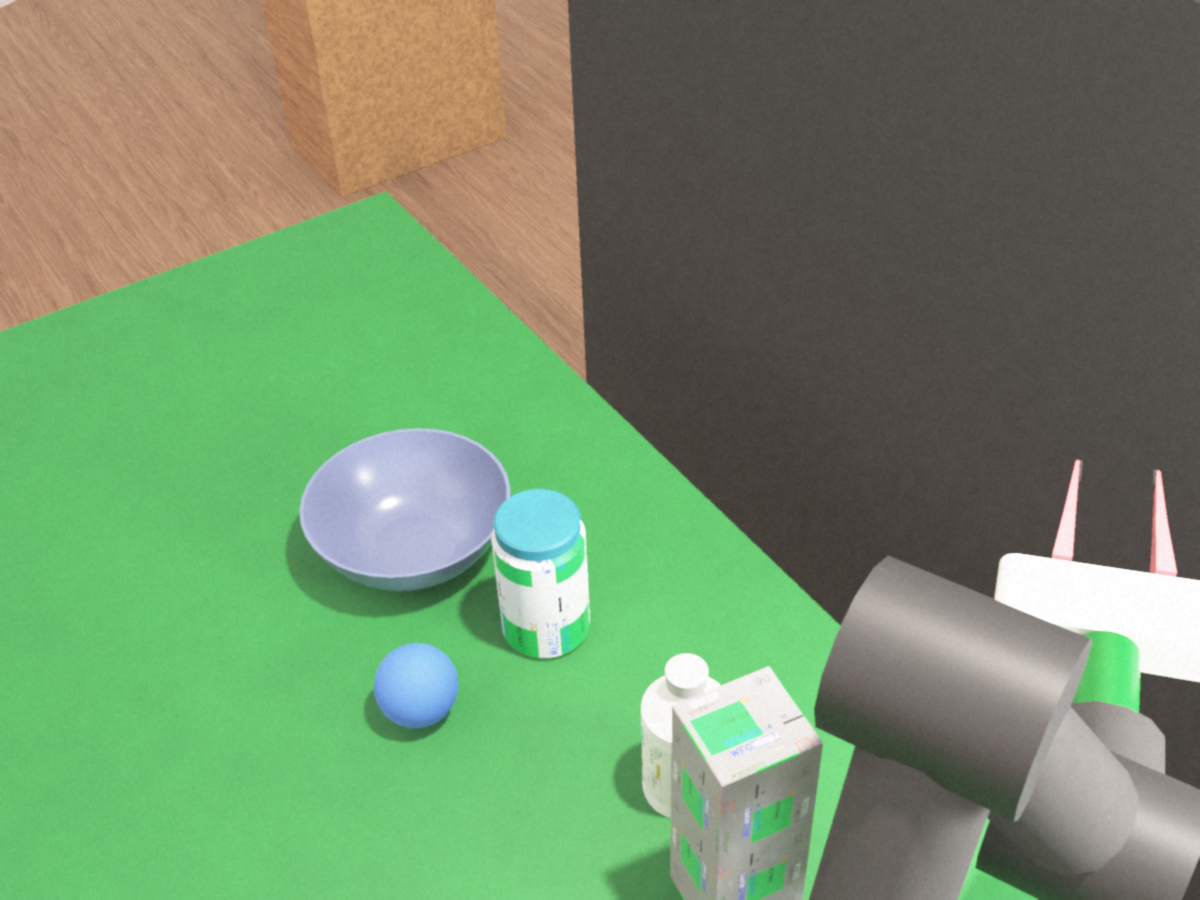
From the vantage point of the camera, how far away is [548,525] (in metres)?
1.10

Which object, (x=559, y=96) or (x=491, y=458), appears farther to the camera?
(x=559, y=96)

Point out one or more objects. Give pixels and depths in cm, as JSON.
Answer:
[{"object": "ball", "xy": [416, 685], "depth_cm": 108.7}, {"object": "bowl", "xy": [404, 508], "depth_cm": 130.5}]

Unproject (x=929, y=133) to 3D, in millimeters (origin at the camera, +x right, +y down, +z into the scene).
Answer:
(300, -288, 1271)

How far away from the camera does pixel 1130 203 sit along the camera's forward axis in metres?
1.11

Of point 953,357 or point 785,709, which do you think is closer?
point 785,709

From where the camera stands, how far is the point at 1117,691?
35.05 inches

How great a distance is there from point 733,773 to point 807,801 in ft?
0.27

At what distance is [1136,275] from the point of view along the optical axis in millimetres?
1132

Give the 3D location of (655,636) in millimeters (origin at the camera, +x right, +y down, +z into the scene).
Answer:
(47, 159, 1192)

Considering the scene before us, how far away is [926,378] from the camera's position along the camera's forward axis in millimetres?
1421

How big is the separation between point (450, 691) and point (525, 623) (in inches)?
3.36

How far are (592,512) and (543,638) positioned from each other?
0.597 ft

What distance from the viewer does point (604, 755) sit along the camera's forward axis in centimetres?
110.5

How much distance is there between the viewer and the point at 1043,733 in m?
0.66

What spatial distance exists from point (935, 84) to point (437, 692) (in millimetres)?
682

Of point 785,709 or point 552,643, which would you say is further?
point 552,643

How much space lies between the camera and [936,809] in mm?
713
